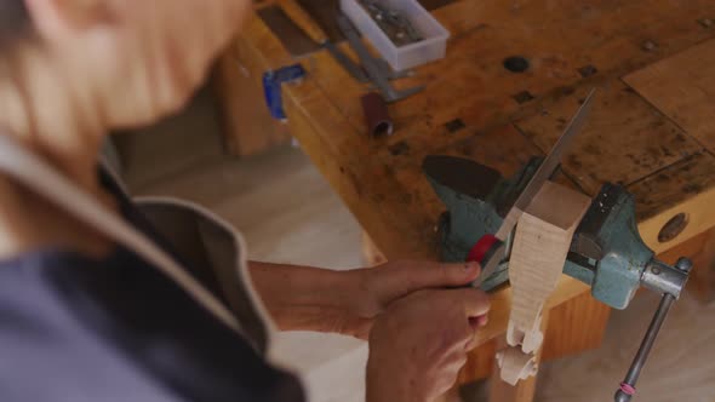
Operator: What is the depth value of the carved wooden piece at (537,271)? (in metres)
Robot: 1.104 metres
